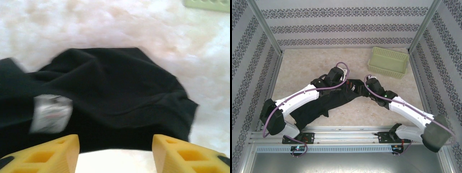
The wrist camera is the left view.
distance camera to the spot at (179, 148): 71 mm
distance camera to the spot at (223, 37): 223 mm
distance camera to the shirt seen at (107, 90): 205 mm
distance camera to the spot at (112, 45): 278 mm
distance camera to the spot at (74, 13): 335 mm
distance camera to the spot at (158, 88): 198 mm
